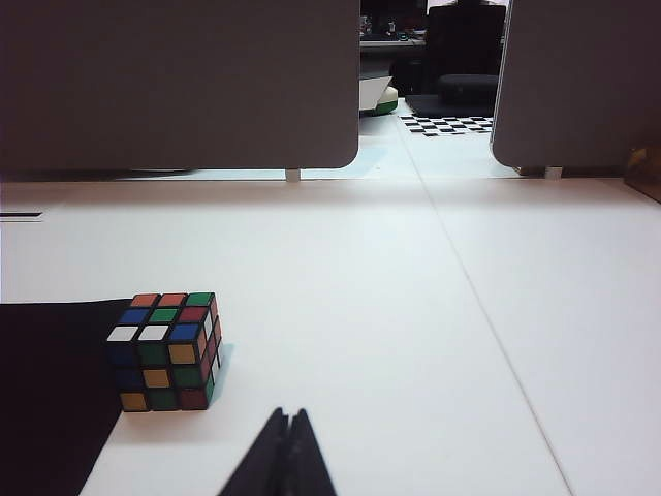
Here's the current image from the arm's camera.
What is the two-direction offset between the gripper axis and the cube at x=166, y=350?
You'd move 99 millimetres to the left and 125 millimetres down.
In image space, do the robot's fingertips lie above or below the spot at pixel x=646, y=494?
The robot's fingertips appear above the spot at pixel x=646, y=494 in the photo.
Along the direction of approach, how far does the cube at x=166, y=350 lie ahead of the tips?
150 millimetres or so.
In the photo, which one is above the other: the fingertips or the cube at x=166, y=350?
The cube at x=166, y=350 appears above the fingertips in the photo.
